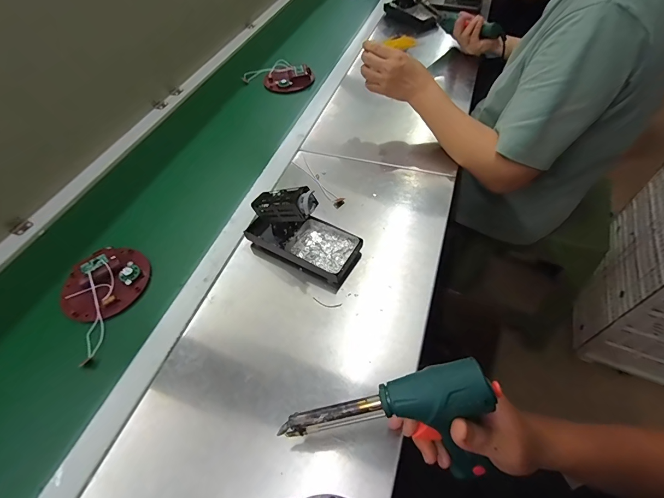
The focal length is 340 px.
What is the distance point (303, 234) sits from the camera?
0.524 meters

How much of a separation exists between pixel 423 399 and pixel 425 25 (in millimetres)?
1050

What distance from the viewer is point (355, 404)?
295 millimetres

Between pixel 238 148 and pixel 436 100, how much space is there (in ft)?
1.683

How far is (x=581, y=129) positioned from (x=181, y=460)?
0.691 metres

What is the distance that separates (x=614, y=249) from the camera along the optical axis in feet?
3.442

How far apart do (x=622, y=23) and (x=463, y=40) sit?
1.537 feet

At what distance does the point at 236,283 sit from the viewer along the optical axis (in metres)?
0.496

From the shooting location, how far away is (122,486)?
359 mm

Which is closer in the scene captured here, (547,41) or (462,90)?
(547,41)

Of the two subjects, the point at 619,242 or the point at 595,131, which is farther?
the point at 619,242

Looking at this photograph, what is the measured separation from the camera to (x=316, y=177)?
0.620 meters

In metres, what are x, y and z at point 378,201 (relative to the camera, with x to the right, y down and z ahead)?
(0.079, -0.080, 0.586)

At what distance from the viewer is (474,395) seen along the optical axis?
26.9 centimetres

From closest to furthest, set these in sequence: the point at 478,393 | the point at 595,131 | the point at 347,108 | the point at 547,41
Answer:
the point at 478,393 < the point at 547,41 < the point at 595,131 < the point at 347,108

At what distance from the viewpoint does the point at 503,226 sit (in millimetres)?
809

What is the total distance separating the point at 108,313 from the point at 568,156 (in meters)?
0.793

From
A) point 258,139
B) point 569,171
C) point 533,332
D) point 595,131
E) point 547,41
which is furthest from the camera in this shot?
point 533,332

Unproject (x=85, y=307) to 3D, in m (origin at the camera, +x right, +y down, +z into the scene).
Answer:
(-0.348, 0.083, 0.487)

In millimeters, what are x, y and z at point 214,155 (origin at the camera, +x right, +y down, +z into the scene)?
(-303, -240, 887)

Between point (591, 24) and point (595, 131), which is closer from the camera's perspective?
point (591, 24)

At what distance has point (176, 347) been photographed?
0.442 meters

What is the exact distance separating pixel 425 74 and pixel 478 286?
75.9cm
